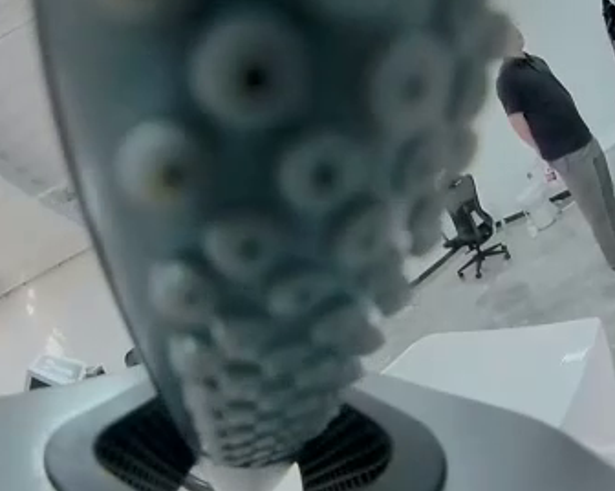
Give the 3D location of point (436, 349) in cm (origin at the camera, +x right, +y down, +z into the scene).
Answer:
(54.8, 43.2, 112.0)

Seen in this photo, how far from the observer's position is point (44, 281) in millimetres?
2710

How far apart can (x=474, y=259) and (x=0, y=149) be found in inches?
184.23

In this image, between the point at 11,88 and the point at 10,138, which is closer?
the point at 11,88

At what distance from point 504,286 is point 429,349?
180.5 centimetres

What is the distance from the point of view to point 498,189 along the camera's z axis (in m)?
3.603

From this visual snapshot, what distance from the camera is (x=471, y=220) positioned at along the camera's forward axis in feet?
9.363

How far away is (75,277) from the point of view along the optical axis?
2.886 meters

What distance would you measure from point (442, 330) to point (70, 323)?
4.293 meters

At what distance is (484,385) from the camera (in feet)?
2.530

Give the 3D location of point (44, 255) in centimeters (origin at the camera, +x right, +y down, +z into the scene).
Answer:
(-328.8, 19.2, 253.8)

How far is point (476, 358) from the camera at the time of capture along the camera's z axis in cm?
91.1

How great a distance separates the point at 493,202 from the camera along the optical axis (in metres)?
3.777

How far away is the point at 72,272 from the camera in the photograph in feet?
9.448

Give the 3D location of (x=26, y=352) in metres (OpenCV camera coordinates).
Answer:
(-3.634, 1.554, 2.413)

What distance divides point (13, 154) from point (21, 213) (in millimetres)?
842

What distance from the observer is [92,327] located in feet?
9.324

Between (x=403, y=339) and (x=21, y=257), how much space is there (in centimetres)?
445.7

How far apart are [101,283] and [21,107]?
256.7 cm
